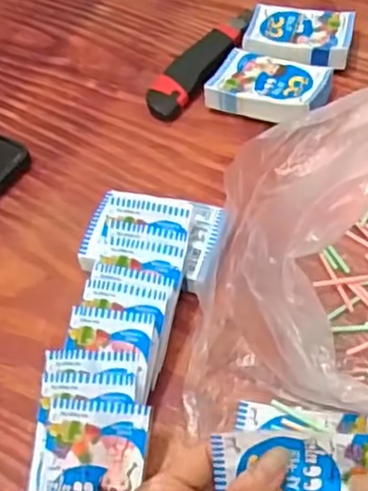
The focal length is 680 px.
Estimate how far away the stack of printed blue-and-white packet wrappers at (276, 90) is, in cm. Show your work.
Edges: (211, 76), (327, 102)
Real size across the view ≈ 11.4 cm
Size in the image = √((327 - 211)² + (102 - 76)²) = 119 px
Depth = focal length · real size / size in the image = 680 · 11.4 / 119 = 65.1 cm
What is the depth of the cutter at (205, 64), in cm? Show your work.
Edges: (248, 9), (157, 118)
Real size across the view ≈ 14.4 cm
Size in the image = √((248 - 157)² + (118 - 9)²) = 142 px
Depth = focal length · real size / size in the image = 680 · 14.4 / 142 = 69.0 cm
